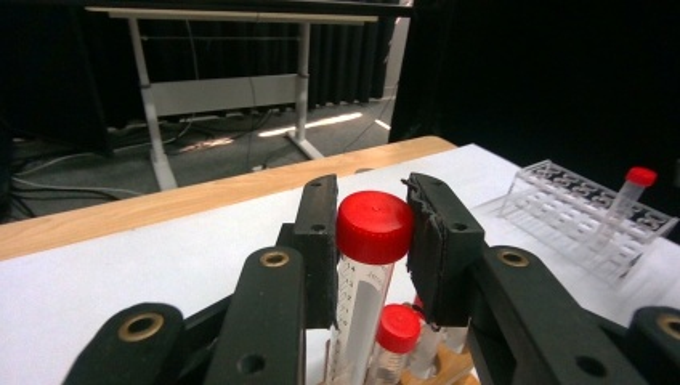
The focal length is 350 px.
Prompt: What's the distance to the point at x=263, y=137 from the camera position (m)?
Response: around 2.049 m

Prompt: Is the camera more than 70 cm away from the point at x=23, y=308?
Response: no

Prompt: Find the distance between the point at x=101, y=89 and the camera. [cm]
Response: around 179.4 cm

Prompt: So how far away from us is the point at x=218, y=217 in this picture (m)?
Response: around 0.421 m

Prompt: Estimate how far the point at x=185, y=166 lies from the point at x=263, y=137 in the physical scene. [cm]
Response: around 50.7 cm

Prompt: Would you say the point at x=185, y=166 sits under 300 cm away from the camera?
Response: yes

